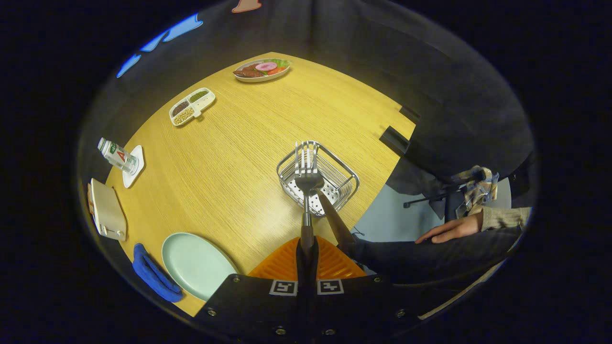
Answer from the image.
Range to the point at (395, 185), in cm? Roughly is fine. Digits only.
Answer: 120
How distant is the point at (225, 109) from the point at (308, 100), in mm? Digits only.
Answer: 232
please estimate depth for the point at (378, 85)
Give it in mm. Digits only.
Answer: 448
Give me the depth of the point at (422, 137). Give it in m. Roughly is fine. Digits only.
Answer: 0.67
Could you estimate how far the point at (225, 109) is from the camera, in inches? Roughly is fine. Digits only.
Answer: 13
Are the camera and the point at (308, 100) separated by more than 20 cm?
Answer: yep
